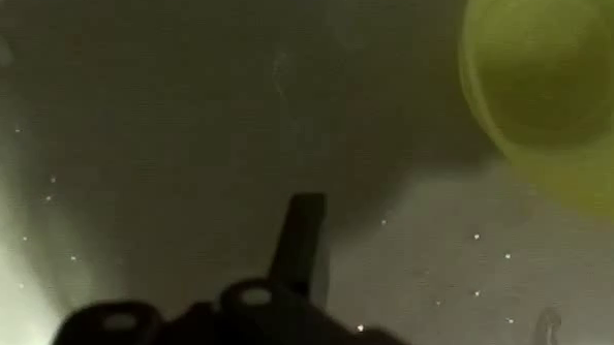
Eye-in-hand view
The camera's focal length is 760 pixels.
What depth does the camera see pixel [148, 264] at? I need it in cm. 24.3cm.
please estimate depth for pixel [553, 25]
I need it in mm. 222mm.
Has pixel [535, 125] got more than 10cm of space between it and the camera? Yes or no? Yes.
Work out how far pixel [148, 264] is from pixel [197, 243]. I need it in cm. 1.7cm.
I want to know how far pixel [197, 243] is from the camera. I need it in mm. 242mm.
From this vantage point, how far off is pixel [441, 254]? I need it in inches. 9.3in.
